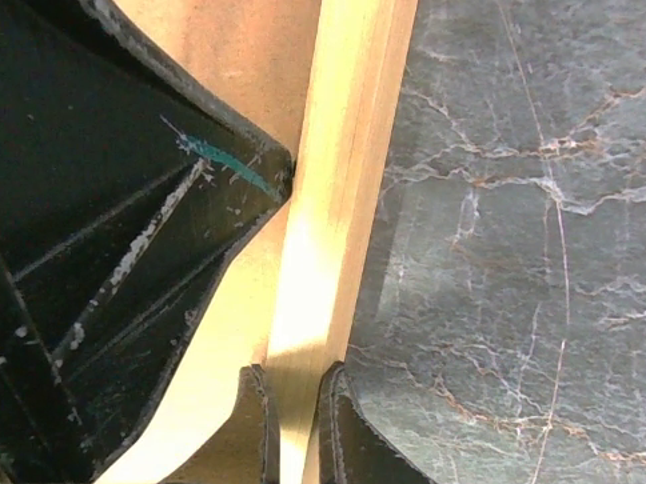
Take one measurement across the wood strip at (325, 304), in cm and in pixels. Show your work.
Real span ≈ 1.9 cm
Endpoints: (279, 295), (353, 310)
Span in the image = √((353 − 279)² + (310 − 295)²) = 76 px
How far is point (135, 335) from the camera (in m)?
0.095
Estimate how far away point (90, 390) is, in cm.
8.6
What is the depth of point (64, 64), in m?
0.069
